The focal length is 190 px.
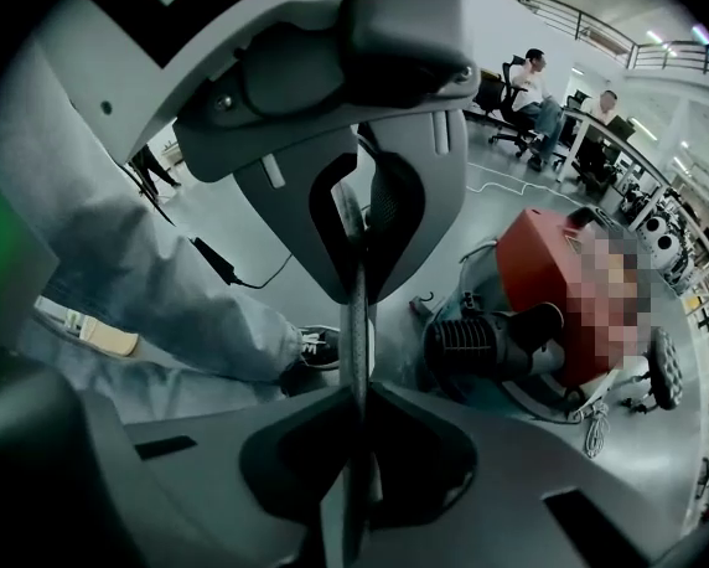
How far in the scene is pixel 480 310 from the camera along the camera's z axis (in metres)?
0.226

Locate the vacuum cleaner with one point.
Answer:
(549, 284)

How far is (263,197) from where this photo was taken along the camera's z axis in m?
0.096

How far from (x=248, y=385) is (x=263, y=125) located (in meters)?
0.441

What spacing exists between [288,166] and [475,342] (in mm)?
197

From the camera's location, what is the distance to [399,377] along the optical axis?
1.656 feet

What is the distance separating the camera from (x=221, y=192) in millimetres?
1064

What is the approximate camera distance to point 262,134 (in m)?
0.072

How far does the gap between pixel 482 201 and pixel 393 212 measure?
43.58 inches

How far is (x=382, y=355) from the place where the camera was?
54.2 centimetres

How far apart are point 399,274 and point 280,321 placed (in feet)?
1.254

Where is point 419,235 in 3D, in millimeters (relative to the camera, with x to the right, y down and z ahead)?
(41, -32, 114)

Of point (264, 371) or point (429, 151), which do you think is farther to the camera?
point (264, 371)

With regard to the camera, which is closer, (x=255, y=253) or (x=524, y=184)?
(x=255, y=253)

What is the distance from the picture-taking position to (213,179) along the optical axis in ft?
0.268

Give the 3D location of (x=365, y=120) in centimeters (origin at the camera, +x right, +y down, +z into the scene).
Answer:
(0.4, -7.8, 7.4)

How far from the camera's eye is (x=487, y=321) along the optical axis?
0.153 meters
